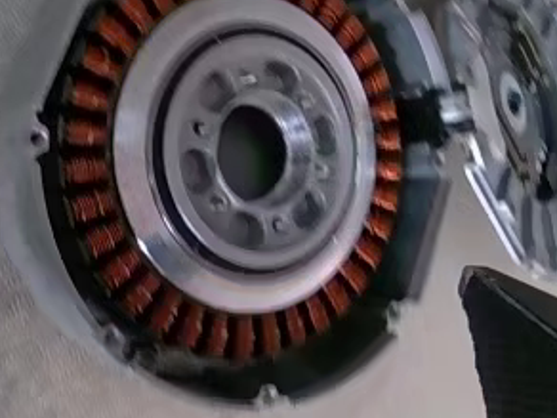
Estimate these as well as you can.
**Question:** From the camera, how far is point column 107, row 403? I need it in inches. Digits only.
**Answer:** 5.8

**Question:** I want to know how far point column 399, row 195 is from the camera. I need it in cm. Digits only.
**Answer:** 17.3

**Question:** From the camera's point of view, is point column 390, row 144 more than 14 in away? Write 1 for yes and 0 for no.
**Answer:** 0

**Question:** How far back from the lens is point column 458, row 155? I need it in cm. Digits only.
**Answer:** 18.2

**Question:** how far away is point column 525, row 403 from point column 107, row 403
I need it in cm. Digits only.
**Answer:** 8.4

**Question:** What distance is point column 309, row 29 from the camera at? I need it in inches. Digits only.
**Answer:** 6.2

